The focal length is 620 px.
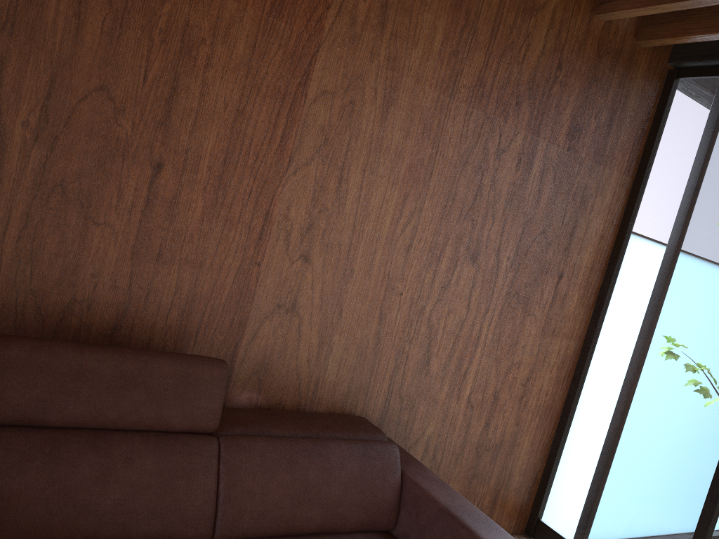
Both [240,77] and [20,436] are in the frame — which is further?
[240,77]

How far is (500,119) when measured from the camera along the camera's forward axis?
7.80 feet

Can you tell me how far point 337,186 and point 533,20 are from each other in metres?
1.02

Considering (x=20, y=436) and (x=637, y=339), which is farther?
(x=637, y=339)

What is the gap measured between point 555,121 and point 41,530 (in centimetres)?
222

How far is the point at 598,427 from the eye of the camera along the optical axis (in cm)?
280

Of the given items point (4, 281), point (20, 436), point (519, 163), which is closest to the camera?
point (20, 436)

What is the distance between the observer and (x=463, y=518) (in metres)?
1.87

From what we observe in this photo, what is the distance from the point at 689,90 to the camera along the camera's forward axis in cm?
273

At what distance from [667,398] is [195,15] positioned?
2265mm

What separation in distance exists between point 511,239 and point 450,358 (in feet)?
1.78

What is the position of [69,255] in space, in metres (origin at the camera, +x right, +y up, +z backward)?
(-0.82, 0.05, -1.70)

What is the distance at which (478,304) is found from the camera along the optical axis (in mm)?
2524

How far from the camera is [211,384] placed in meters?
1.75

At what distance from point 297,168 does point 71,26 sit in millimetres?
725

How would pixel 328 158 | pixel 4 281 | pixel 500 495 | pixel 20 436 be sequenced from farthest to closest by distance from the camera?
1. pixel 500 495
2. pixel 328 158
3. pixel 4 281
4. pixel 20 436

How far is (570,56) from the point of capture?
98.0 inches

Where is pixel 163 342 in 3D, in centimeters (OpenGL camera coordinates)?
(-63, -21, -189)

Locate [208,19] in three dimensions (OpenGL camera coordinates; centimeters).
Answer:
(-45, 71, -175)

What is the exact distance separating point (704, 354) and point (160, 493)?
2.07 metres

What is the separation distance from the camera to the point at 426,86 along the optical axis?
7.12ft

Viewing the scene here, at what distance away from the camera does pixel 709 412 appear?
2.42 metres

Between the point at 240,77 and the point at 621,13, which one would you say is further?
the point at 621,13
